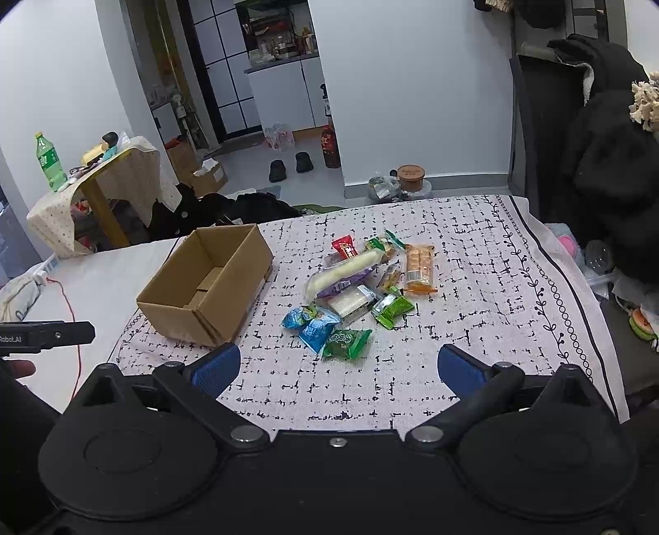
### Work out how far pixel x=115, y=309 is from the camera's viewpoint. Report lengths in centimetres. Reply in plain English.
Pixel x=115, y=309 is at a depth of 58cm.

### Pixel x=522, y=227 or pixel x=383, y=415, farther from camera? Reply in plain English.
As for pixel x=522, y=227 and pixel x=383, y=415, the farther away is pixel x=522, y=227.

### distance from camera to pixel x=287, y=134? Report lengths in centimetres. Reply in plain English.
The range from the camera to pixel x=287, y=134 is 239cm.

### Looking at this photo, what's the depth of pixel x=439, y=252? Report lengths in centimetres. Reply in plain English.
In camera coordinates, pixel x=439, y=252 has a depth of 49cm.

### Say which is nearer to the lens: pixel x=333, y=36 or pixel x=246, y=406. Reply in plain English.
Looking at pixel x=333, y=36 and pixel x=246, y=406, the camera sits closer to pixel x=246, y=406.

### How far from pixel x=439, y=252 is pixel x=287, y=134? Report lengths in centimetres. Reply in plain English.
A string stretched from pixel x=287, y=134 to pixel x=439, y=252 would measure 228cm.

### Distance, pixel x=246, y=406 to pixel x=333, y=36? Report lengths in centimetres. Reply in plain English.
Between pixel x=246, y=406 and pixel x=333, y=36, the distance is 143cm.

